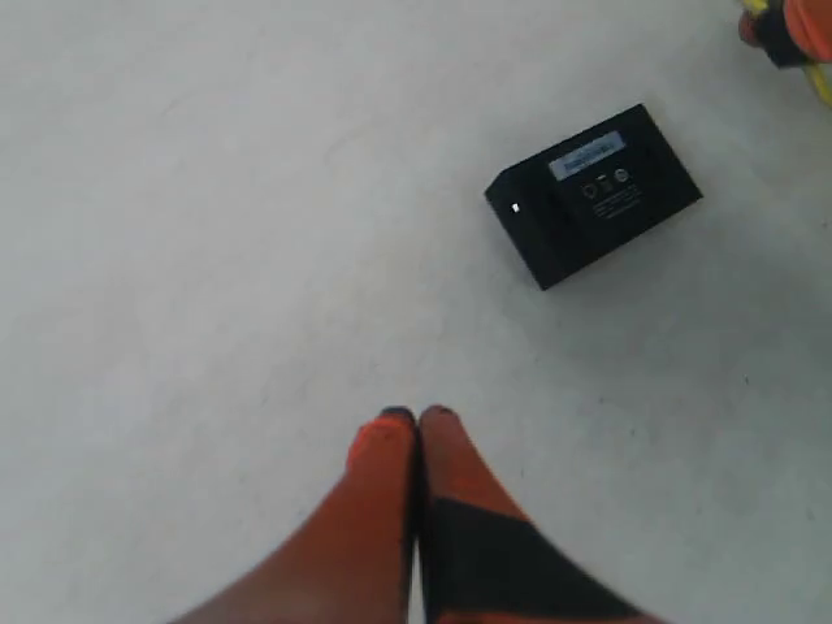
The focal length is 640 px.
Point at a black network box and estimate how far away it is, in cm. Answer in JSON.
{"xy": [581, 198], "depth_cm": 26.7}
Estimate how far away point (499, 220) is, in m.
0.281
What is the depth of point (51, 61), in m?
0.259
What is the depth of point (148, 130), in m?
0.260
